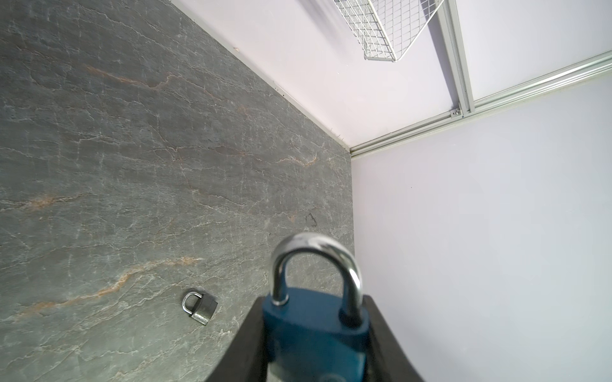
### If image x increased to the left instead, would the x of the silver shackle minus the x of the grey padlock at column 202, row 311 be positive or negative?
negative

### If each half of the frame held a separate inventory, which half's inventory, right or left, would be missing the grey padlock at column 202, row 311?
right

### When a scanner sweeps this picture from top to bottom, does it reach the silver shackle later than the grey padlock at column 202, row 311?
no

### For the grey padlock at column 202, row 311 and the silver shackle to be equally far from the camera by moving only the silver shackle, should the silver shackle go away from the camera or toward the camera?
away from the camera

